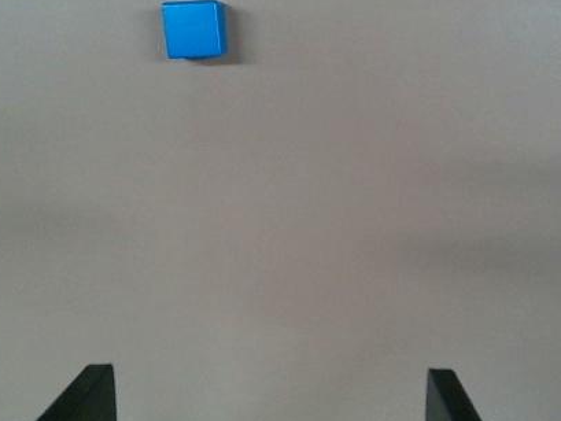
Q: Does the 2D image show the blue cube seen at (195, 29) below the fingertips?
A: no
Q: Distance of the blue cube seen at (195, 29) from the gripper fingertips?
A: 15.4 inches
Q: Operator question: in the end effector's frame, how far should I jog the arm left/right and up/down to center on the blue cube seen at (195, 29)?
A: 3.6 inches left, 6.5 inches up
